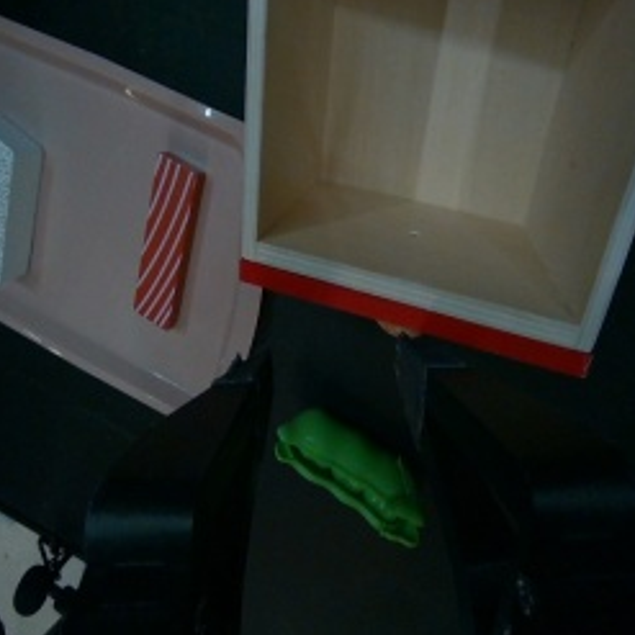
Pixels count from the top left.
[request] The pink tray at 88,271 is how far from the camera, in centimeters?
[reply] Roughly 19.3 cm from the viewpoint.
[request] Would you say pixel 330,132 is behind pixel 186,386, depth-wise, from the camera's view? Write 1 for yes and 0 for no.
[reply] 0
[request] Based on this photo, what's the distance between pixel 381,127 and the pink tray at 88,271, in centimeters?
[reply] About 14.6 cm apart.
